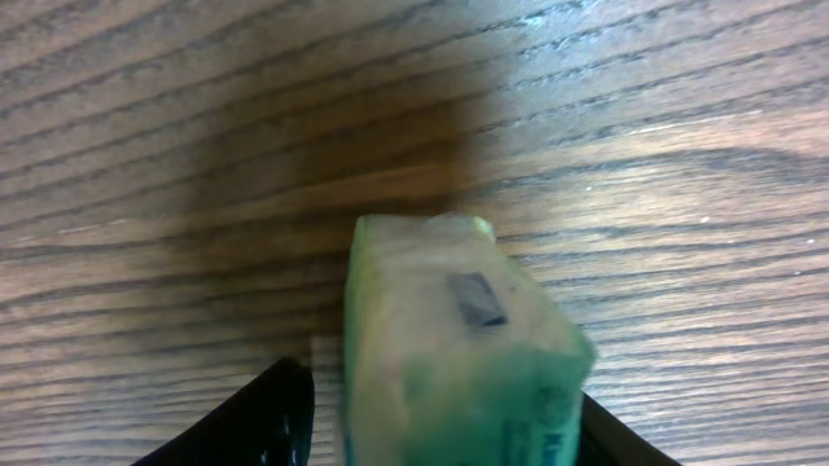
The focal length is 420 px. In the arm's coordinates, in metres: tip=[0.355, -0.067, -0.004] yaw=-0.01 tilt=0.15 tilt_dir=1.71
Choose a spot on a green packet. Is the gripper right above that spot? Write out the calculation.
Green packet: pixel (470, 356)
Going straight down, the gripper lands at: (412, 370)
Offset right in the image ~ 0.010 m
Offset up in the image ~ 0.024 m
Image right, in the arm's axes = (cos(yaw), sin(yaw)) = (cos(-0.01), sin(-0.01)) = (1.000, -0.010)
Image up, in the arm's axes = (-sin(yaw), cos(yaw)) = (0.010, 1.000)
Move = offset right * image right + offset up * image up = 0.010 * (1.000, -0.010) + 0.024 * (0.010, 1.000) = (0.010, 0.024) m
Target = tip + move = (0.355, -0.067) + (0.010, 0.024) = (0.365, -0.043) m
Distance to move = sqrt(0.010**2 + 0.024**2) = 0.026 m
Lined up (within 0.02 m)? 0.026 >= 0.02, so no
